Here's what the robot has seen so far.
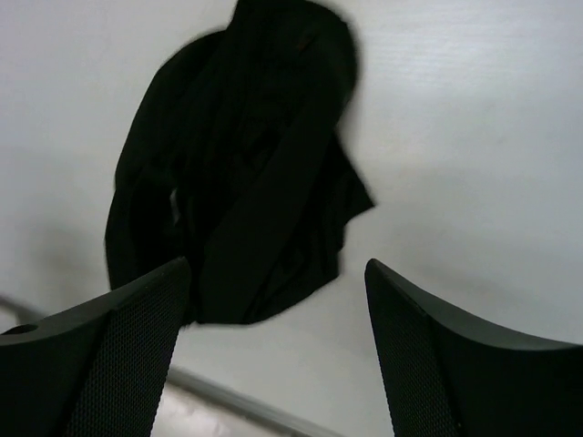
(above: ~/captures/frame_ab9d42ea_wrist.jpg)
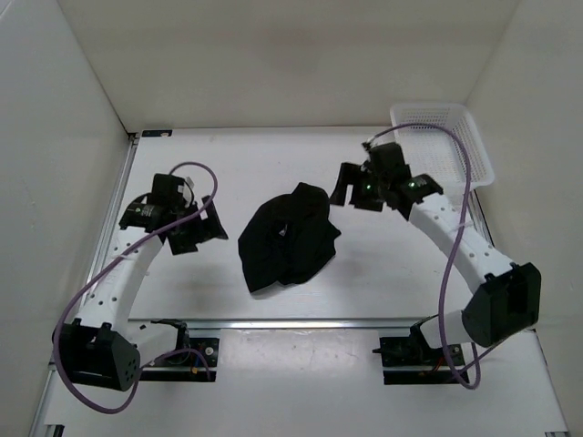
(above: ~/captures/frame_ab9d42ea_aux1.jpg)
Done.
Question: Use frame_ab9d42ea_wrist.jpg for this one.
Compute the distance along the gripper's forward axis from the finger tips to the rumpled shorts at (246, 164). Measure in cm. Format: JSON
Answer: {"value_cm": 16.8}

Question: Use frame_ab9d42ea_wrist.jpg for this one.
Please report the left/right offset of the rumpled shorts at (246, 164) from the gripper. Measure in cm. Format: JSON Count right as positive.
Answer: {"right_cm": -3.8}

